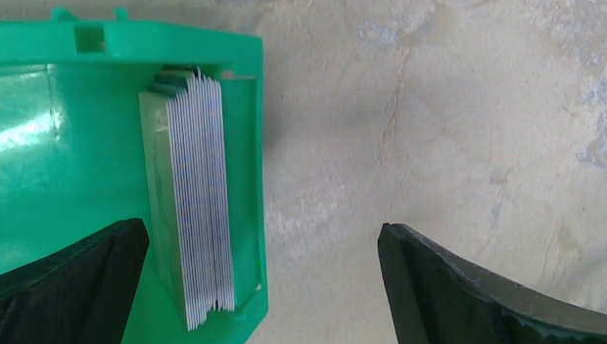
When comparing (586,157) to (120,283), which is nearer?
(120,283)

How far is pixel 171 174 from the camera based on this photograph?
0.451 feet

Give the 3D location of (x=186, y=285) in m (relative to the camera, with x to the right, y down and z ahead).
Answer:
(-0.042, 0.040, 0.148)

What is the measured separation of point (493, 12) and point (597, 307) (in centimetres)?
23.1

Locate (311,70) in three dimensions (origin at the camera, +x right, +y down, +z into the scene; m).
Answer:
(0.004, -0.049, 0.202)

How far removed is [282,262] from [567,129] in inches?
7.58

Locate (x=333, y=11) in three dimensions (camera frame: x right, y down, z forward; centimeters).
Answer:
(1.4, -7.6, 19.8)

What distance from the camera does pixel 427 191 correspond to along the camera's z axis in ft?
0.789

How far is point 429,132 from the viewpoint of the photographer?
232 mm

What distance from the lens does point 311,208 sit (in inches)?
8.64

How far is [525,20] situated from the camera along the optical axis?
23.4cm

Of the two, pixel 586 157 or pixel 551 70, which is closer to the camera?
pixel 551 70

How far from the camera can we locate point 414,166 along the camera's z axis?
0.234 meters

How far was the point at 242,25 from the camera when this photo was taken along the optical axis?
186mm

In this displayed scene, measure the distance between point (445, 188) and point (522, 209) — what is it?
61mm

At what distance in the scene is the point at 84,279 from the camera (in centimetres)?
10.1

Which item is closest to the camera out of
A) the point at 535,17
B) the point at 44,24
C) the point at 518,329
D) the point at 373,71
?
the point at 518,329

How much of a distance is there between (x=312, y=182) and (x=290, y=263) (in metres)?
0.045

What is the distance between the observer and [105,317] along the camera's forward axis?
4.45 inches

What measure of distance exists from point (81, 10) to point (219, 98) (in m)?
0.078

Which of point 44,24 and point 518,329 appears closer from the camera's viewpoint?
point 518,329

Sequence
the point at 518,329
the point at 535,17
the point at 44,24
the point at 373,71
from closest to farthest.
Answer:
the point at 518,329
the point at 44,24
the point at 373,71
the point at 535,17

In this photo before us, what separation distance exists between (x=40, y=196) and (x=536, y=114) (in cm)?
26.6
